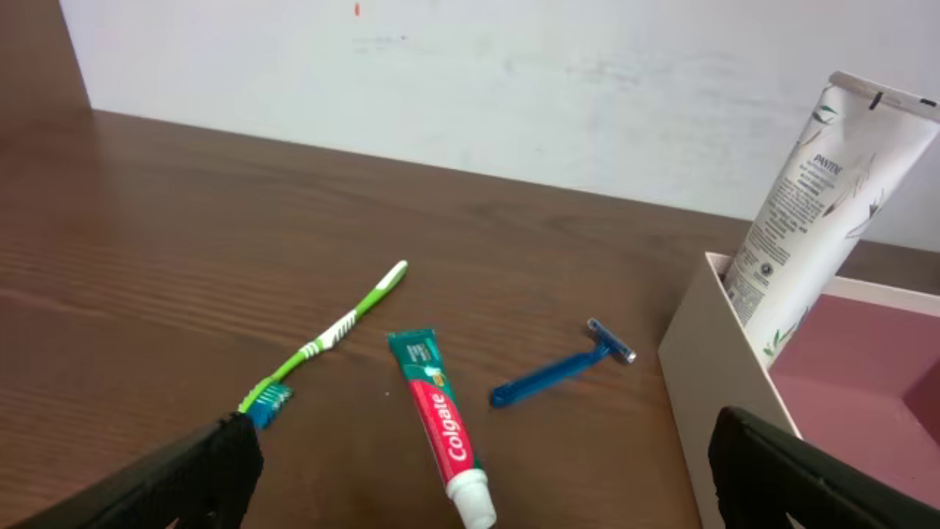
Q: In a list sorted by increasing x-coordinate, would an object exactly at the image centre come before or after the white tube?
A: Before
Q: Which half of a non-mirrored copy of this photo contains the white tube, right or left?
A: Right
